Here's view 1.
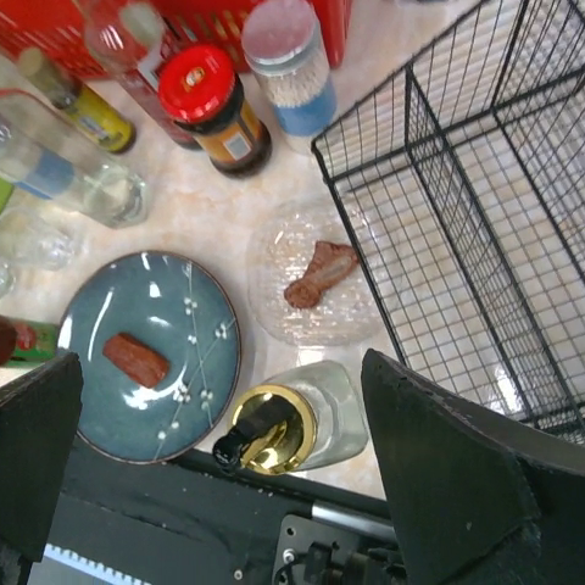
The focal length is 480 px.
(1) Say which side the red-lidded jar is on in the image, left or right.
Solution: Left
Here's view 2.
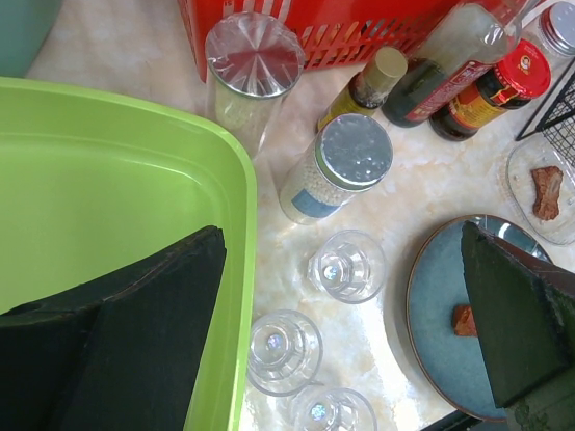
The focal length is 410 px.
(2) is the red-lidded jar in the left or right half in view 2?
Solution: Right
